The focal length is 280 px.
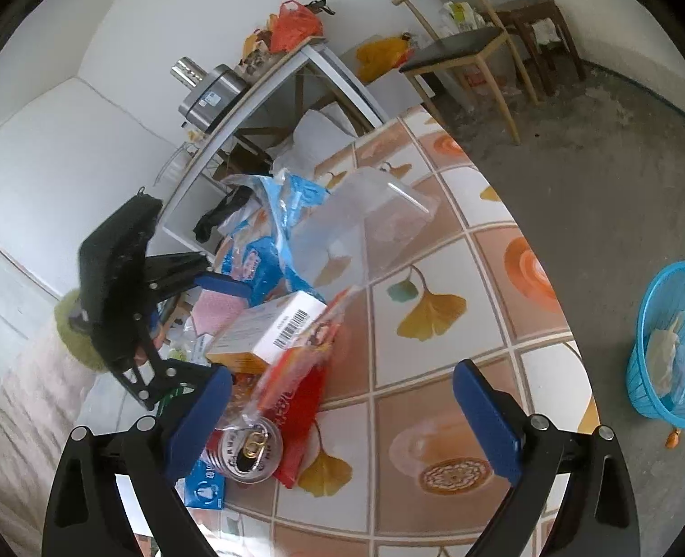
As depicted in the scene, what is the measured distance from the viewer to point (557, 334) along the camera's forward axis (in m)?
0.124

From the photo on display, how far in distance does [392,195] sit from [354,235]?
0.086 metres

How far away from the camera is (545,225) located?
618mm

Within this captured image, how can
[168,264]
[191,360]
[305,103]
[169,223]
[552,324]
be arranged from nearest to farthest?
[552,324], [168,264], [191,360], [169,223], [305,103]

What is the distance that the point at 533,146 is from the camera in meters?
0.762

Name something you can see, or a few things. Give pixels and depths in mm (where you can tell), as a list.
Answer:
- blue basket (667, 343)
- white shelf (264, 90): 755 mm
- red can (250, 449): 175 mm
- tiled table (432, 262): 206 mm
- wooden chair (459, 50)

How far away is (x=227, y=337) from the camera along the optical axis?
24.6cm

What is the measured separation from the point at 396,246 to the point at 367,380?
0.120 meters

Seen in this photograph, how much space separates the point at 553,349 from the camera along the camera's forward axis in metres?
0.119

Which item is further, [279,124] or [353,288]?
[279,124]

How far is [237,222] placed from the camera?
1.351 m

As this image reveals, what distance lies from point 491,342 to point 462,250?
0.077 meters

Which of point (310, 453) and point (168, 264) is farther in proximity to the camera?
point (168, 264)

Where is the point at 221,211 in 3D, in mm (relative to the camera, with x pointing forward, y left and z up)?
(1326, 630, 354)

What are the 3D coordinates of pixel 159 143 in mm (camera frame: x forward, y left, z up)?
(1959, 1696, 1279)

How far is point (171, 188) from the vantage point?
121.8 cm

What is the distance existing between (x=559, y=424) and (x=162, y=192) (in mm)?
1654

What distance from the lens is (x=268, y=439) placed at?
18.8 cm
